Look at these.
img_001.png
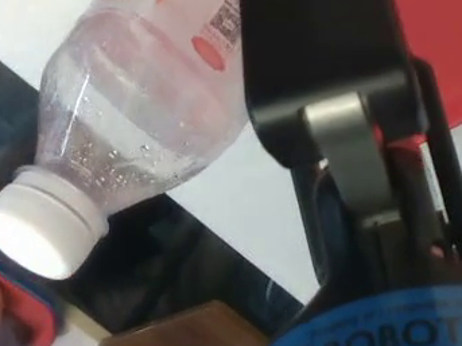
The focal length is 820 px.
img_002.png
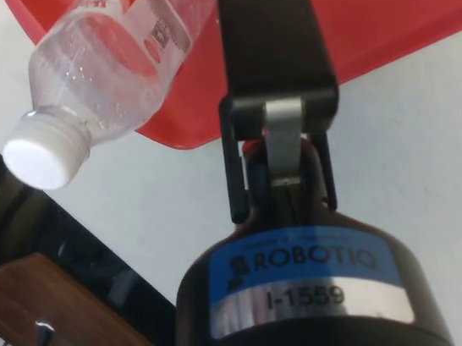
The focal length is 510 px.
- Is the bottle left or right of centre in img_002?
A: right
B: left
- B: left
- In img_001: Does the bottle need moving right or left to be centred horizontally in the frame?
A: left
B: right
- B: right
